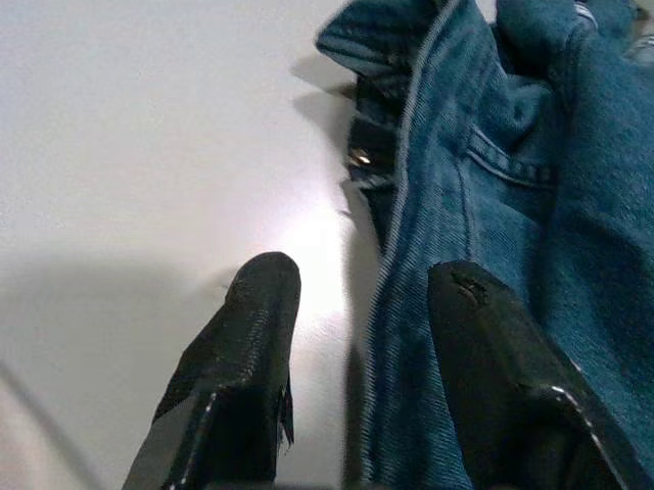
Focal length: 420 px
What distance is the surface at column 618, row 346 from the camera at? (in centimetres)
It's roughly 10.9cm from the lens.
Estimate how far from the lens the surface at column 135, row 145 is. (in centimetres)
15.0cm from the camera.
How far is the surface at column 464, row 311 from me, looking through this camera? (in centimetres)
Roughly 7.6cm from the viewpoint.
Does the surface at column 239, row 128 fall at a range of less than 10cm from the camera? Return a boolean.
false
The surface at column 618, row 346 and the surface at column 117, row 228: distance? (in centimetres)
14.9cm or so.
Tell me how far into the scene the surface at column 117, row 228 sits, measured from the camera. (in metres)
Looks like 0.133m.
